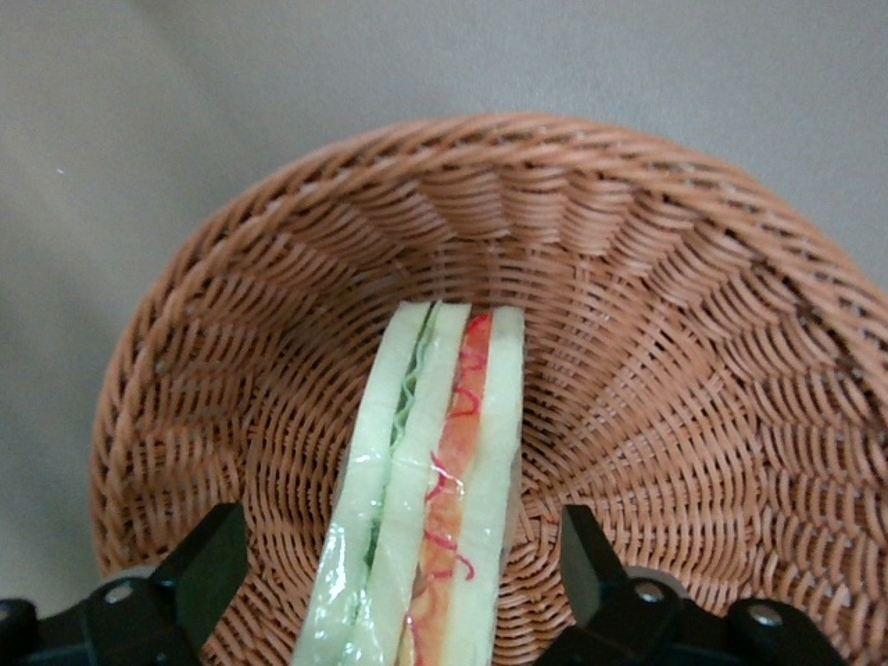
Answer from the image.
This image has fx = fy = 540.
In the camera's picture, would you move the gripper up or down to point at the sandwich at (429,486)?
Up
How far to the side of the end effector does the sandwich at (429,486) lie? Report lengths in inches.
0.3 inches right
